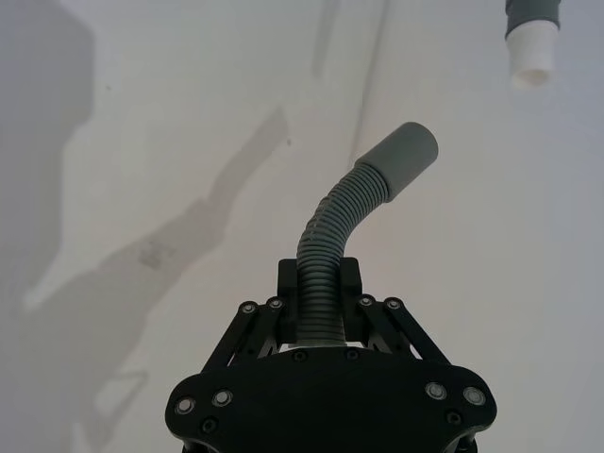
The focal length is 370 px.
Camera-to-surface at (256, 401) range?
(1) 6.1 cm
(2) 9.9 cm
2
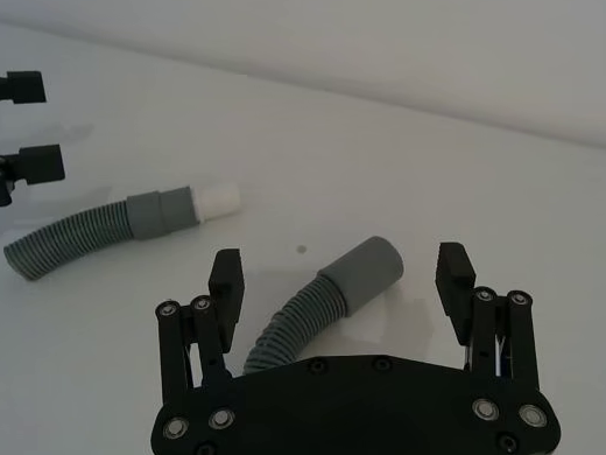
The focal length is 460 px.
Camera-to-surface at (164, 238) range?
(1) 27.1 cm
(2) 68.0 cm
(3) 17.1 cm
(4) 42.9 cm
1
